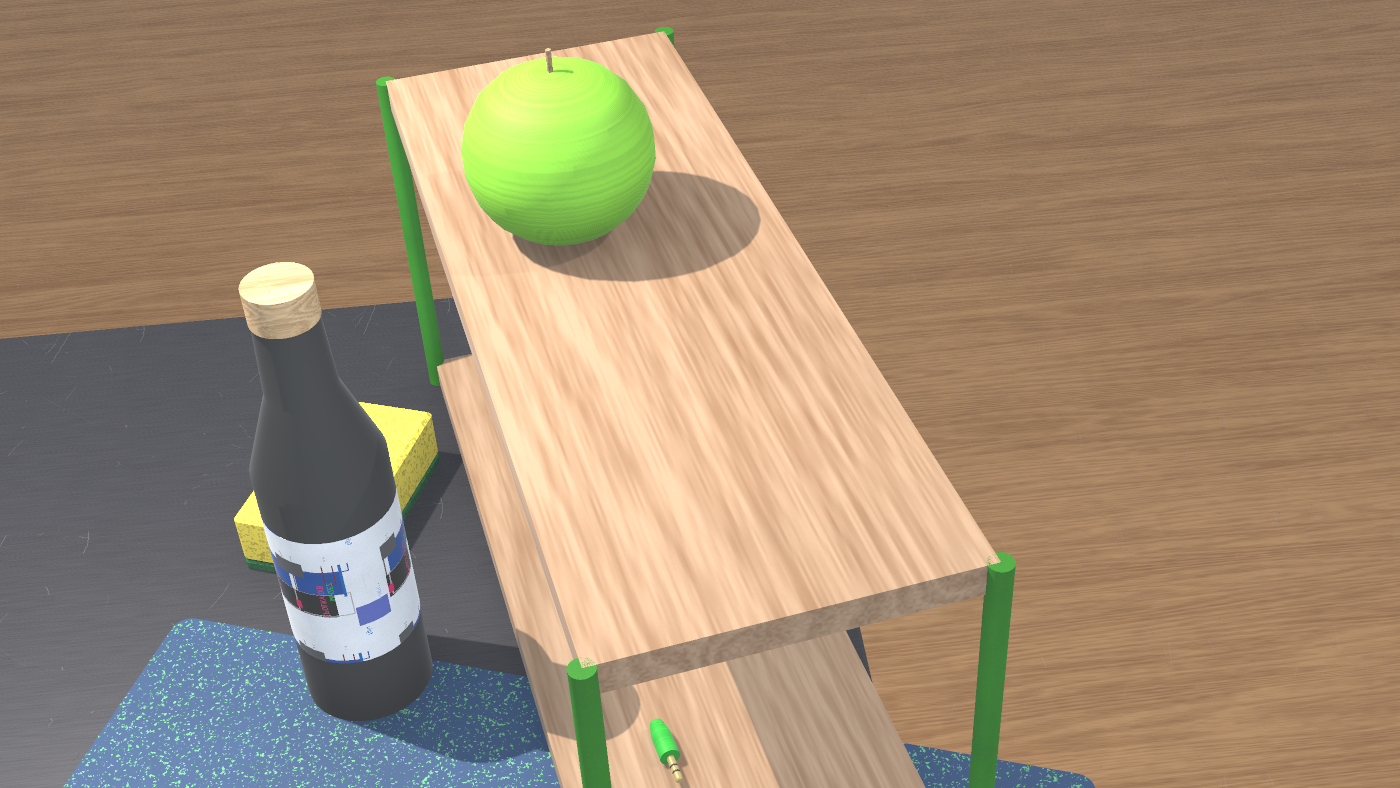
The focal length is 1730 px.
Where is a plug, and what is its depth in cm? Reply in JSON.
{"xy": [665, 747], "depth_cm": 76.6}
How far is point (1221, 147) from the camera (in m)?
2.927
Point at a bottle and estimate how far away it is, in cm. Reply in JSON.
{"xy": [330, 511], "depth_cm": 73.5}
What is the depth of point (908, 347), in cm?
253.2
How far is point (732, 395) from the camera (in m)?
0.680
